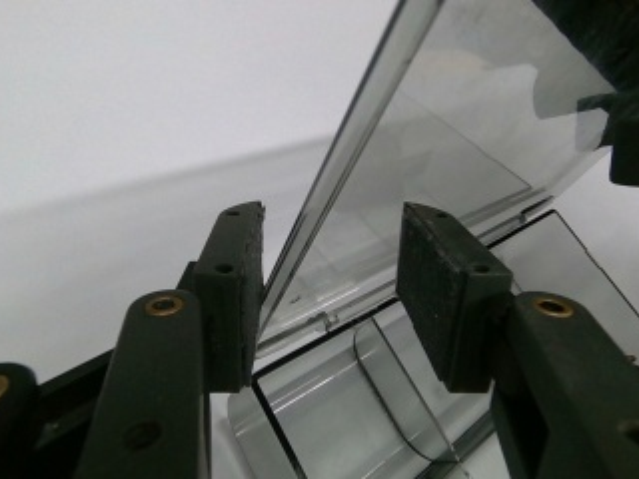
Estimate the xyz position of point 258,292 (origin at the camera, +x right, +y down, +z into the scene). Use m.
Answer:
(-0.014, 0.012, 0.102)

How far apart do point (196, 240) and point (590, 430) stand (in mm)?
162

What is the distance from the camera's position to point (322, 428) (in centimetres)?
16.8

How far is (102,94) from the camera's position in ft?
0.668

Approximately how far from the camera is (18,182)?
16.8cm

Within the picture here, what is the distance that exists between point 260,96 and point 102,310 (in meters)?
0.147

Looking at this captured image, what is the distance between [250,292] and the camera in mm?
92

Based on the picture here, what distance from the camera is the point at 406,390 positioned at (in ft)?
0.624

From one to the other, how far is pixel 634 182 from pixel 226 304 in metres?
0.151

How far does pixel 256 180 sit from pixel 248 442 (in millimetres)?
121

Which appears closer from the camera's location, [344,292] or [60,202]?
[344,292]

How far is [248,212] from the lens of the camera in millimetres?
104

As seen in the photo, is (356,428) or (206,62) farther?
(206,62)

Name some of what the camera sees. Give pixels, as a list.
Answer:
- lid [450, 132]

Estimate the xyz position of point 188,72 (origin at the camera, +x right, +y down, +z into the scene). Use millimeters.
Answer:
(-71, -91, 233)

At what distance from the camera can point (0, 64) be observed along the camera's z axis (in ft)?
0.621

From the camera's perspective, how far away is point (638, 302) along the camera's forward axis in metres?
0.293

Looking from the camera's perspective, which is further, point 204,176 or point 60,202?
point 204,176
